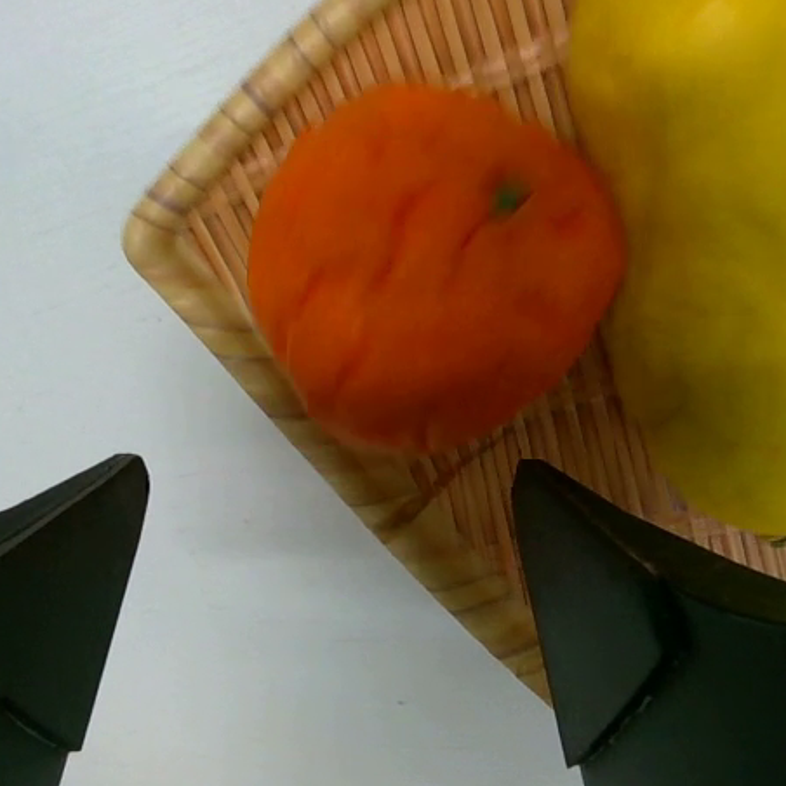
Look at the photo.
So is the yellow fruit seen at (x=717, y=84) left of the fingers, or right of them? Right.
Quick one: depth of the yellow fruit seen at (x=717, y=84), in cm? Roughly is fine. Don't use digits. Ten centimetres.
